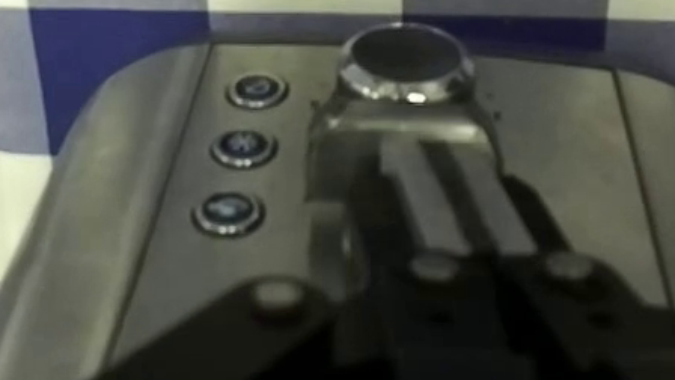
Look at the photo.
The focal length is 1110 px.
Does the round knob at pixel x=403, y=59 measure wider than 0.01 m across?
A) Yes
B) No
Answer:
A)
